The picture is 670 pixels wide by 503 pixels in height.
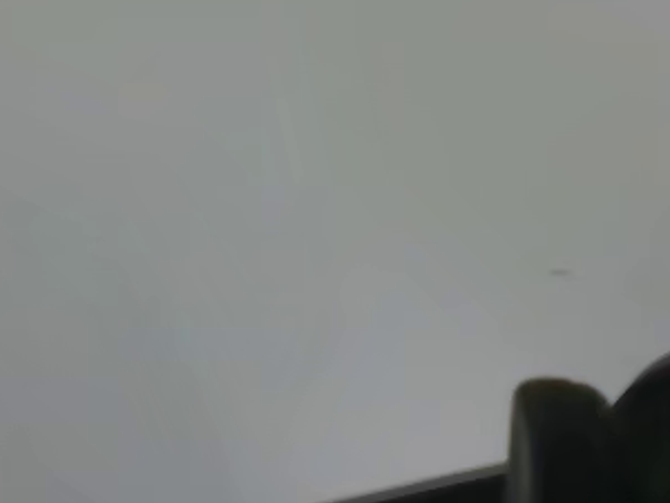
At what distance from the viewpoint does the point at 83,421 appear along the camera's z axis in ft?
1.593

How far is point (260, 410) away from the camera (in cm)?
48.9

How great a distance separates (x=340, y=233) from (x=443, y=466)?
0.094 metres

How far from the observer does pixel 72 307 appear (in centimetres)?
50.1

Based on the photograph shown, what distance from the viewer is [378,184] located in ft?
1.715

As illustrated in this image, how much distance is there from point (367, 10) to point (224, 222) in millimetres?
109

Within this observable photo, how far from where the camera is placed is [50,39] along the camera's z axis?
0.542 metres

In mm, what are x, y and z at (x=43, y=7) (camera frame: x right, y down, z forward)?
(-118, -99, 547)

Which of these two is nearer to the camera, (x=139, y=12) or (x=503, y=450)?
(x=503, y=450)

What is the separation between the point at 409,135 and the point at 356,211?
39mm

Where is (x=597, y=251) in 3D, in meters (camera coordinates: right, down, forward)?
(0.097, 0.000, 0.515)

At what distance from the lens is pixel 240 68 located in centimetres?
54.0

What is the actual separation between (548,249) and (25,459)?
20.4 centimetres

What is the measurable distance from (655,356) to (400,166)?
116mm

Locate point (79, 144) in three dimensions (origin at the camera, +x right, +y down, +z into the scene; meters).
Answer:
(-0.099, -0.042, 0.525)

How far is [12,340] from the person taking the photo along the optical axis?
0.496 meters

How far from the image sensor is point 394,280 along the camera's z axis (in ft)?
1.669

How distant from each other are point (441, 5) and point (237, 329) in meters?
0.160

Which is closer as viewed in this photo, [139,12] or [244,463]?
[244,463]

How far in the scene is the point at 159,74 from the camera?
1.763ft
